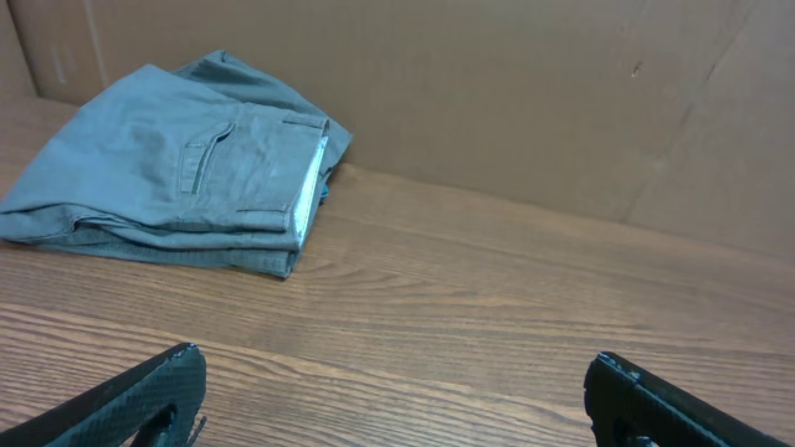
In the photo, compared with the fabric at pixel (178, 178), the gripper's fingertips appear lower.
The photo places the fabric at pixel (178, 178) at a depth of 37.8 cm.
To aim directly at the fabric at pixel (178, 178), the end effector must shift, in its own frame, down.
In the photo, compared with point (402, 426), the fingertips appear higher.
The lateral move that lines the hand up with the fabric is 20.8 cm left.
